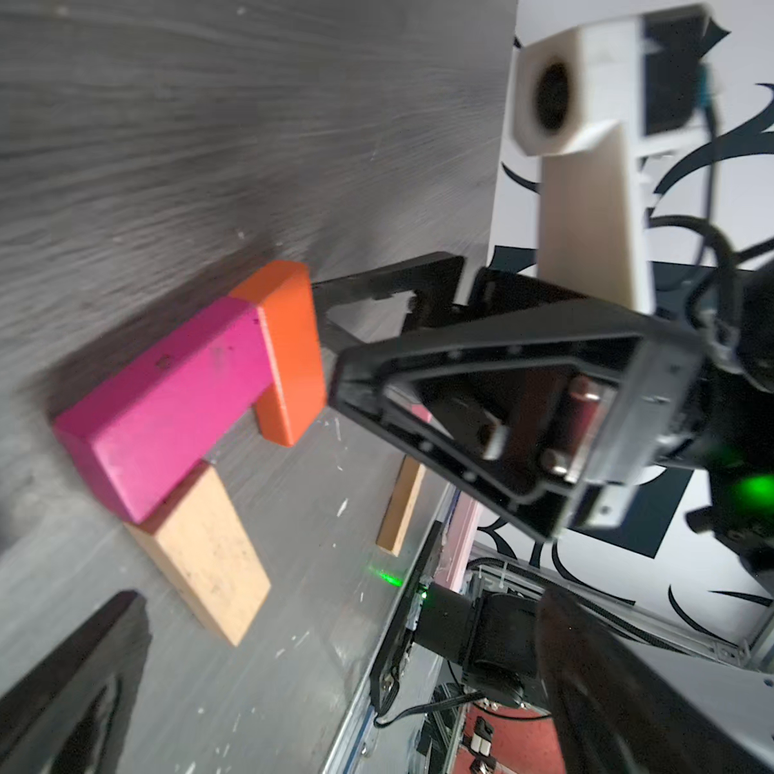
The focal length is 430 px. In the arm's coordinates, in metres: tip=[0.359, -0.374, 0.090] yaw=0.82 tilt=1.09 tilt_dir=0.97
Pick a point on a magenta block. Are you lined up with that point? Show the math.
Magenta block: pixel (168, 402)
Spot straight below the gripper: (170, 541)
Offset right in the picture ≈ 0.003 m
Offset up in the picture ≈ 0.037 m
Picture right, in the arm's axes = (cos(yaw), sin(yaw)) = (cos(0.82), sin(0.82)) = (0.682, 0.731)
Picture up, in the arm's axes = (-sin(yaw), cos(yaw)) = (-0.731, 0.682)
Move = offset right × picture right + offset up × picture up = 0.003 × (0.682, 0.731) + 0.037 × (-0.731, 0.682) = (-0.025, 0.027) m
New position = tip + move = (0.359, -0.374) + (-0.025, 0.027) = (0.334, -0.347) m
Length of the move = √((-0.025)² + 0.027²) = 0.037 m
Lined up (within 0.02 m)? 0.037 ≥ 0.02, so no
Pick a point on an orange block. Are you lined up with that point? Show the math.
Orange block: pixel (290, 349)
Spot straight below the gripper: (170, 541)
Offset right in the picture ≈ 0.055 m
Offset up in the picture ≈ 0.036 m
Picture right, in the arm's axes = (cos(yaw), sin(yaw)) = (cos(0.82), sin(0.82)) = (0.682, 0.731)
Picture up, in the arm's axes = (-sin(yaw), cos(yaw)) = (-0.731, 0.682)
Move = offset right × picture right + offset up × picture up = 0.055 × (0.682, 0.731) + 0.036 × (-0.731, 0.682) = (0.011, 0.065) m
New position = tip + move = (0.359, -0.374) + (0.011, 0.065) = (0.370, -0.309) m
Length of the move = √(0.011² + 0.065²) = 0.066 m
Lined up (within 0.02 m)? 0.066 ≥ 0.02, so no
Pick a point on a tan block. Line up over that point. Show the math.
Tan block: pixel (209, 556)
Spot straight below the gripper: (170, 541)
Offset right in the picture ≈ 0.014 m
Offset up in the picture ≈ -0.017 m
Picture right, in the arm's axes = (cos(yaw), sin(yaw)) = (cos(0.82), sin(0.82)) = (0.682, 0.731)
Picture up, in the arm's axes = (-sin(yaw), cos(yaw)) = (-0.731, 0.682)
Move = offset right × picture right + offset up × picture up = 0.014 × (0.682, 0.731) + (-0.017) × (-0.731, 0.682) = (0.022, -0.001) m
New position = tip + move = (0.359, -0.374) + (0.022, -0.001) = (0.381, -0.375) m
Length of the move = √(0.022² + (-0.001)²) = 0.022 m
Lined up before moving (within 0.02 m)? 0.022 ≥ 0.02, so no
